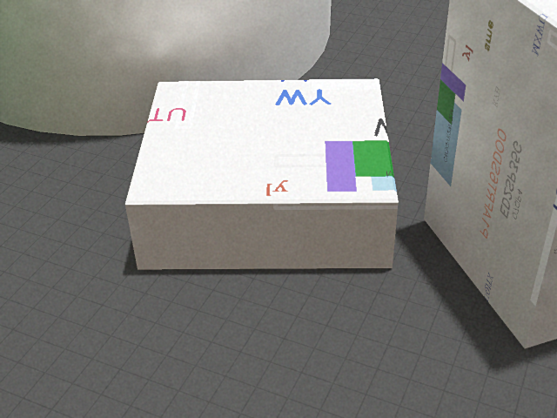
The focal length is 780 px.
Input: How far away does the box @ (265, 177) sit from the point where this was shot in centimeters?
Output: about 25.0 cm
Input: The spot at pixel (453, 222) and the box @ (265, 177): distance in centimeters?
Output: about 6.3 cm
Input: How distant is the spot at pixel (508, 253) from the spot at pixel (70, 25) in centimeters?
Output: about 17.7 cm
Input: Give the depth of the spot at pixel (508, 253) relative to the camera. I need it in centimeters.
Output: about 22.5 cm
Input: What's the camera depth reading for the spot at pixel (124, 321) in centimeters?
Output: about 24.2 cm
